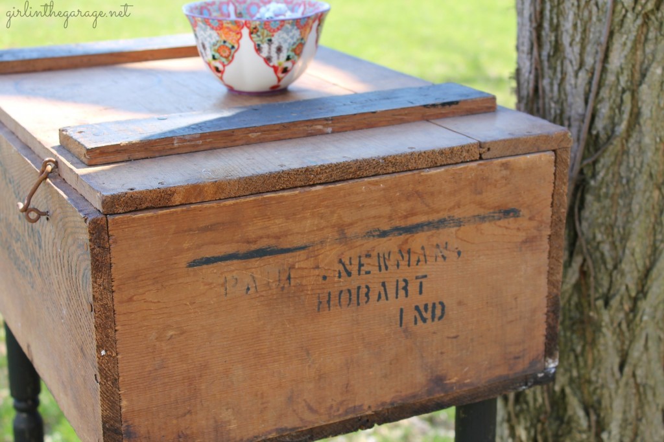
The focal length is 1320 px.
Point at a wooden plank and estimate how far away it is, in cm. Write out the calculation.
Location: (269, 122)
Opposite edges: (66, 146), (491, 96)
Size in pixels = √((491 - 66)² + (146 - 96)²) = 428 px
Real size ≈ 38.4 cm
Distance from the camera = focal length × real size / size in pixels = 1320 × 38.4 / 428 = 118.4 cm
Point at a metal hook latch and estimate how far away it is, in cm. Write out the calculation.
Location: (41, 179)
Opposite edges: (28, 221), (50, 158)
Size in pixels = √((50 - 28)² + (221 - 158)²) = 67 px
Real size ≈ 5.7 cm
Distance from the camera = focal length × real size / size in pixels = 1320 × 5.7 / 67 = 112.3 cm
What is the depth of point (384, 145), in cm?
114.7
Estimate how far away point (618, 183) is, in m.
1.34
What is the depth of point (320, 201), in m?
1.10
